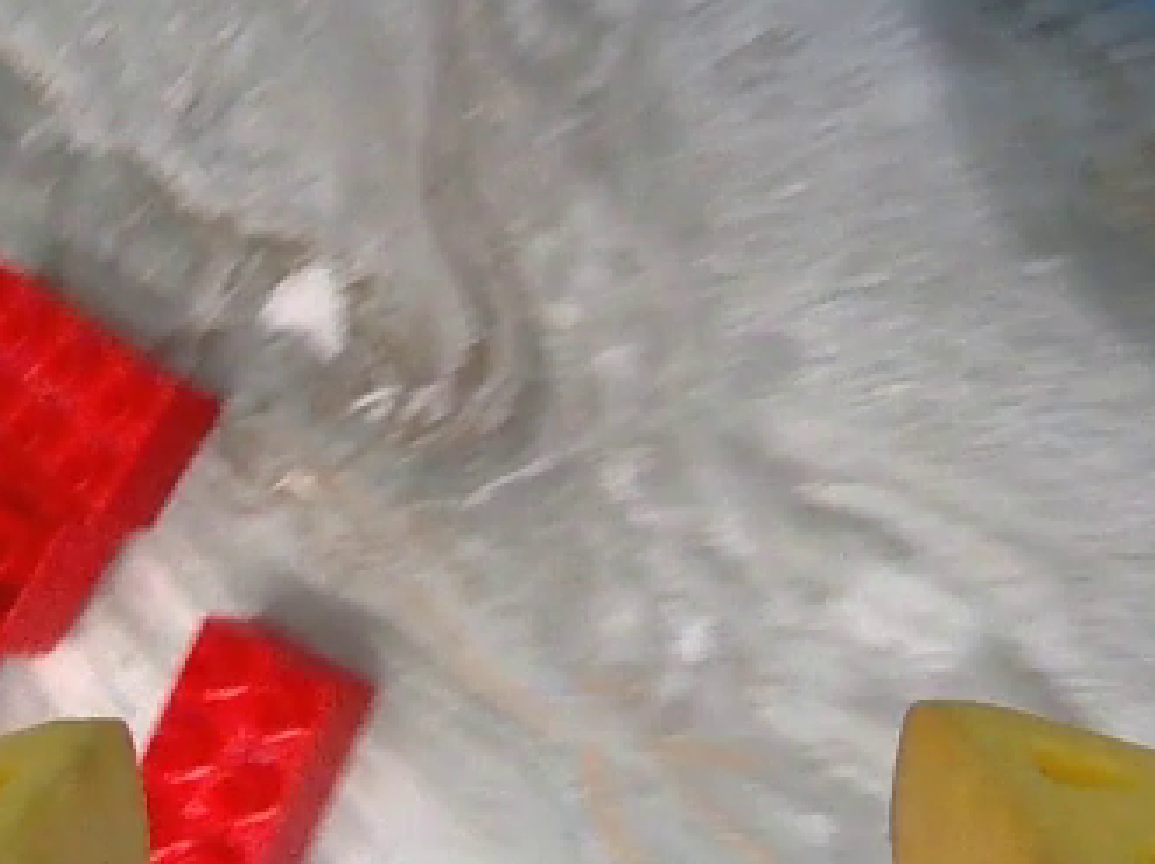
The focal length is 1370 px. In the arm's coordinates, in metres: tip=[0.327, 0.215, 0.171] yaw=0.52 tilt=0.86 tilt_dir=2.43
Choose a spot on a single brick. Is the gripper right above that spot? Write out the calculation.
Single brick: at (250, 767)
Spot straight below the gripper: (850, 761)
Offset right in the image ≈ -0.103 m
Offset up in the image ≈ 0.000 m
Image right, in the arm's axes = (cos(yaw), sin(yaw)) = (cos(0.52), sin(0.52)) = (0.868, 0.497)
Image up, in the arm's axes = (-sin(yaw), cos(yaw)) = (-0.497, 0.868)
Move = offset right × image right + offset up × image up = -0.103 × (0.868, 0.497) + 0.000 × (-0.497, 0.868) = (-0.089, -0.051) m
New position = tip + move = (0.327, 0.215) + (-0.089, -0.051) = (0.238, 0.164) m
Distance to move = √((-0.089)² + (-0.051)²) = 0.103 m
Lined up (within 0.02 m)? 0.103 ≥ 0.02, so no
